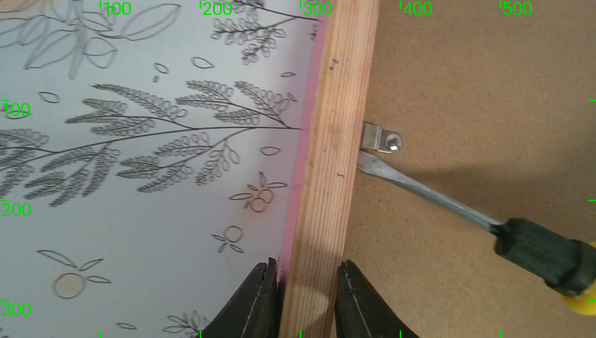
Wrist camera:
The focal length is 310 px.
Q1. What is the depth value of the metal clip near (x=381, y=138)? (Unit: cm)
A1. 10.0

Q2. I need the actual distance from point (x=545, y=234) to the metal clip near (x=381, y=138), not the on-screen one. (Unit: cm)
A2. 5.0

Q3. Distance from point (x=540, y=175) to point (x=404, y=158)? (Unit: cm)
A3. 5.9

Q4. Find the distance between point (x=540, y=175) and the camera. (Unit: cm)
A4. 11.8

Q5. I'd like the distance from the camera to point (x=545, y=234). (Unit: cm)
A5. 7.6

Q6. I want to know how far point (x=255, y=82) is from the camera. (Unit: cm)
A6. 10.5

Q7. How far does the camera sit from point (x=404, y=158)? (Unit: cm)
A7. 10.6

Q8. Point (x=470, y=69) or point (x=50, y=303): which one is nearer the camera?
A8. point (x=50, y=303)

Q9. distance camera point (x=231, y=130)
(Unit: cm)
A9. 10.3

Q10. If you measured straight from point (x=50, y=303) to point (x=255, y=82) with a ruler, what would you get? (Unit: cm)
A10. 9.4

